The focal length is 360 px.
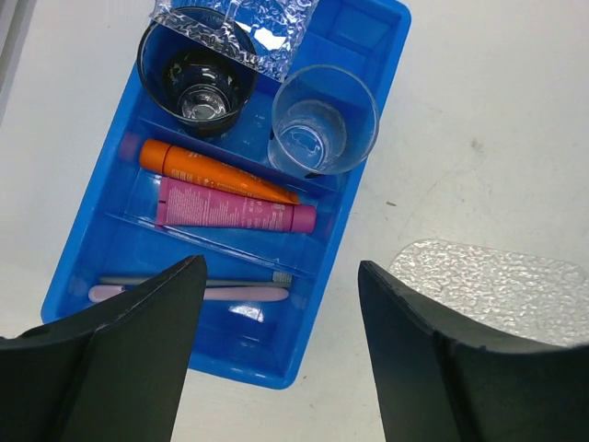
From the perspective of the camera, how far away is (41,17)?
336 millimetres

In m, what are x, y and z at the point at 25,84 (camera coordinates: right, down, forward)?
(-0.249, -0.131, 0.333)

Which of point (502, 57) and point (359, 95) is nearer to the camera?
point (359, 95)

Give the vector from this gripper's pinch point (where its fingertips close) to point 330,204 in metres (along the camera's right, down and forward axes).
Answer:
(0.040, -0.035, 0.178)

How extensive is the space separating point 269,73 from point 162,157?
0.419 feet

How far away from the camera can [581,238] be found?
1.474ft

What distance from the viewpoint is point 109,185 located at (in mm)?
282

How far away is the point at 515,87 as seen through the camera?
1.422ft

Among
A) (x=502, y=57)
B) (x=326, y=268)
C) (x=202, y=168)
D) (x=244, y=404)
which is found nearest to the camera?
(x=326, y=268)

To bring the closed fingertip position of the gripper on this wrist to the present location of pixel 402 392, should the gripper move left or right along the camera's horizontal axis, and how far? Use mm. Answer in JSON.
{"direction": "right", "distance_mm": 32}

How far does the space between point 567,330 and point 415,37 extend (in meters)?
0.400

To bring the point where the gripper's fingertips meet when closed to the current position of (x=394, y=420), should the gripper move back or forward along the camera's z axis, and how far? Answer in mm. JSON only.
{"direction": "back", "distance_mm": 55}

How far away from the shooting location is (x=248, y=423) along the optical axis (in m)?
0.370

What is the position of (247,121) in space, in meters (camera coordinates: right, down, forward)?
(-0.046, -0.105, 0.366)

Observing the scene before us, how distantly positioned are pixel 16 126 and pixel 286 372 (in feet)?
1.084

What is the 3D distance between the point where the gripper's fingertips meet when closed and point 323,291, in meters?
0.158

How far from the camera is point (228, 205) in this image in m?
0.337

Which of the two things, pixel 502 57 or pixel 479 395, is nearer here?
pixel 479 395

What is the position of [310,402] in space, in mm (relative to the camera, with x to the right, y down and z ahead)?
(19, 189, 382)

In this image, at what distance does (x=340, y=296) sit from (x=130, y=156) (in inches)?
9.70

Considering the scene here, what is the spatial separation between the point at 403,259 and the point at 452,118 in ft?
0.569

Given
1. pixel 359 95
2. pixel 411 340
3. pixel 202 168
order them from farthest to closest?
1. pixel 202 168
2. pixel 359 95
3. pixel 411 340

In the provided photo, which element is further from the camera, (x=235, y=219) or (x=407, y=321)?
(x=235, y=219)

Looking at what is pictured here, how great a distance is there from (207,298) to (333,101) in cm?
21.3

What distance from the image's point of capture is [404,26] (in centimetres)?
30.8

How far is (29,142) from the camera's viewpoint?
13.13 inches

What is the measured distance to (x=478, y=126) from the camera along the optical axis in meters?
0.423
